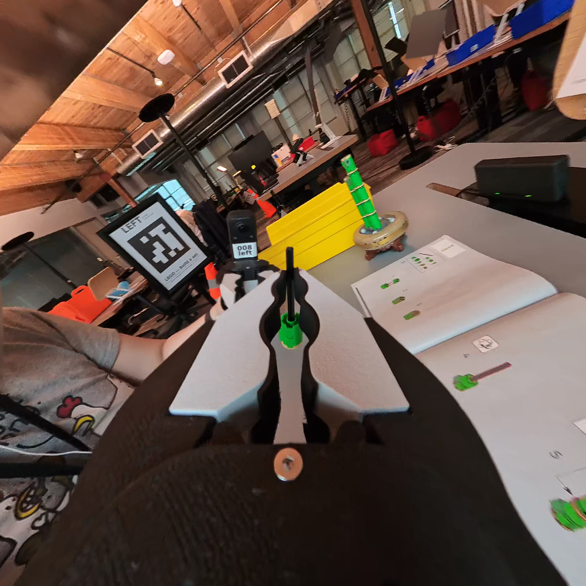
> Along the viewing direction, how far away is pixel (417, 129)? Tell me briefly.
Pixel (417, 129) lies at roughly 3.54 m from the camera.
> what depth is pixel (165, 15) at
Use a full sentence.
From where the picture was taken, pixel (165, 15) is about 3.92 m away.
> Does pixel (422, 378) or pixel (39, 39) sit farther from the camera? Use a full sentence.
Comparing pixel (39, 39) and pixel (422, 378), the more distant object is pixel (39, 39).
> Distance of pixel (333, 229) from the lens? Tell me briefly.
The camera is separated from pixel (333, 229) by 0.54 m.
> How much distance separates the camera from pixel (156, 5)? Tell me briefly.
The camera depth at pixel (156, 5) is 3.66 m.
> Range to pixel (201, 342)? Tell me briefly.
The camera depth at pixel (201, 342) is 0.09 m.
